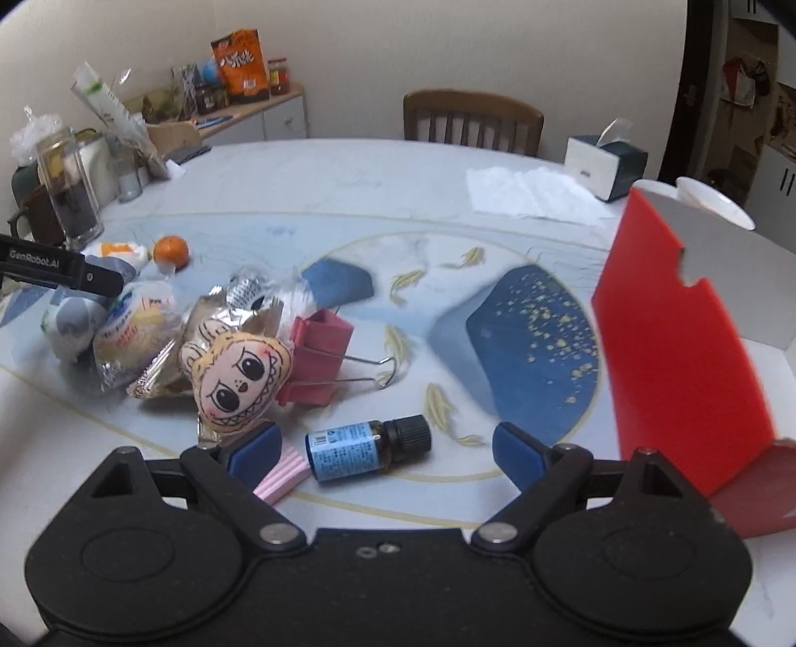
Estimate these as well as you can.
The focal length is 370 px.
A horizontal line sweeps up the photo from the bottom edge. Which of the pink striped eraser or the pink binder clip does it touch first?
The pink striped eraser.
If the photo is rotated 90 degrees clockwise, which ends up farther right: the pink striped eraser or the pink binder clip?
The pink binder clip.
